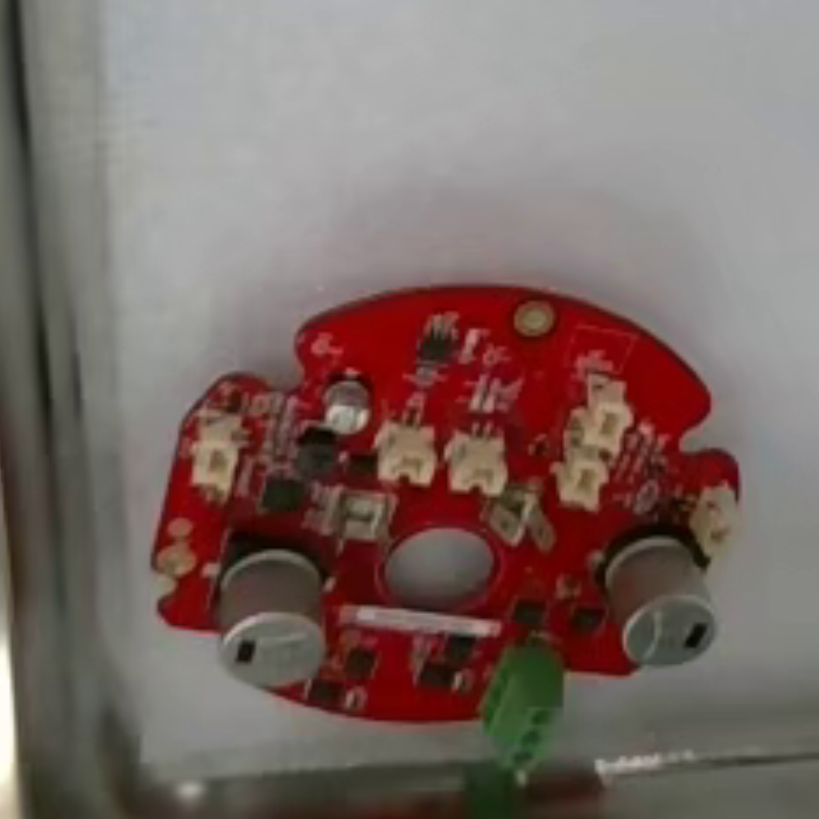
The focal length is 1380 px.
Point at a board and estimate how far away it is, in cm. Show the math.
Pixel: (439, 505)
Endpoints: (162, 505), (736, 505)
Size in pixels = 736 - 162 = 574 px
Actual size ≈ 9.2 cm
Distance from the camera = focal length * actual size / size in pixels = 1380 * 9.2 / 574 = 22.1 cm
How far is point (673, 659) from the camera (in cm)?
22.8
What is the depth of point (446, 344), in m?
0.204
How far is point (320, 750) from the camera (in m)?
0.247
